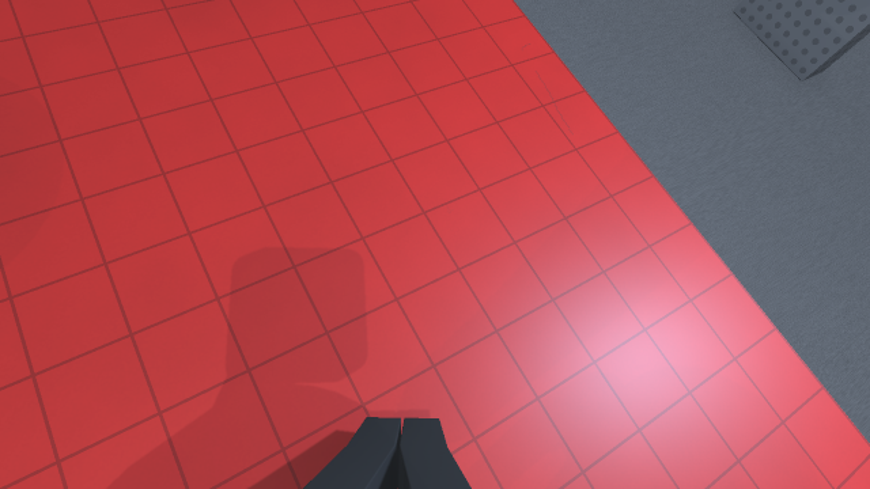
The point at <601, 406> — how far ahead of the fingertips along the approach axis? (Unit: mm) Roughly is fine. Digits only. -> 23
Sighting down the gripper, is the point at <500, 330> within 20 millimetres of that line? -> no
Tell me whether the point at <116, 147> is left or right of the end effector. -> left
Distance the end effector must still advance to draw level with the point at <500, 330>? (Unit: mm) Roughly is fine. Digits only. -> 29
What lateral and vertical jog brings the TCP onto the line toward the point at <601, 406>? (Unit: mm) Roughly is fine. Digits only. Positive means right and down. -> [+61, -2]
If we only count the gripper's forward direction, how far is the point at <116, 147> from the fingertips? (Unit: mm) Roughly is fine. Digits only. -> 32
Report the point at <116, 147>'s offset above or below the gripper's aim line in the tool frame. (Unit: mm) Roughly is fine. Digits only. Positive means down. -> -84
